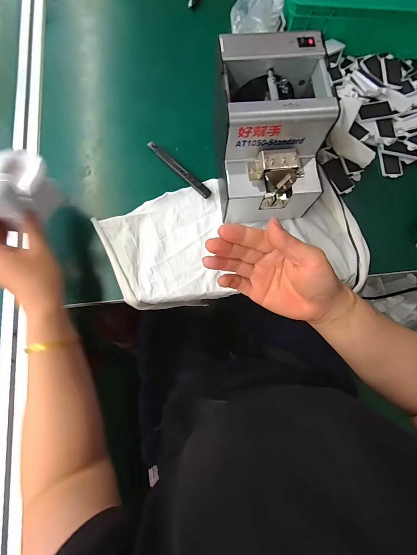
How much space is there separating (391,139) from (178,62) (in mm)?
461

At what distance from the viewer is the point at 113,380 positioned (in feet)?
3.073

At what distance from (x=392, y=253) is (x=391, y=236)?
0.027 meters

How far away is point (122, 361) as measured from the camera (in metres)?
0.967

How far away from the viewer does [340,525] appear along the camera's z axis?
0.168 m

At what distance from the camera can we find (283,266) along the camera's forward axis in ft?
0.898

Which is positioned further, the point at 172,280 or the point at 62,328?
the point at 172,280

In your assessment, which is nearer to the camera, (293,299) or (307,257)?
(307,257)

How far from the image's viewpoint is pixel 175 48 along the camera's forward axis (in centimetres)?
54.4

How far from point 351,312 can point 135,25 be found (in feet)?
2.219

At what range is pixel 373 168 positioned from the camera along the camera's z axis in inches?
17.09

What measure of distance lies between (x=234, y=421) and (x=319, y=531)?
11.7cm

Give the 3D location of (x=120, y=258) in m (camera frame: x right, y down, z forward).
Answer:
(-0.132, -0.029, 0.383)

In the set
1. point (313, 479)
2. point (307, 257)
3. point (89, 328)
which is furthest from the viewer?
point (89, 328)

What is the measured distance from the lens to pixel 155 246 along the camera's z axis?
1.290 ft

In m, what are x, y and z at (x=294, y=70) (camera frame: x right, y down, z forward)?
(0.108, -0.261, 0.322)

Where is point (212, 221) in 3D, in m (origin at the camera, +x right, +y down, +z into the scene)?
(0.007, -0.088, 0.404)

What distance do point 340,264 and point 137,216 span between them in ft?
1.050

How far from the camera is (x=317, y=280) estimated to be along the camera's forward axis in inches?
9.80

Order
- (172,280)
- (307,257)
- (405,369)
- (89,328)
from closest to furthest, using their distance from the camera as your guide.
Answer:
1. (307,257)
2. (405,369)
3. (172,280)
4. (89,328)

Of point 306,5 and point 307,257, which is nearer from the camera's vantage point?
point 307,257

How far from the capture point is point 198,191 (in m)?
0.410

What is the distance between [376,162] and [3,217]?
0.562m
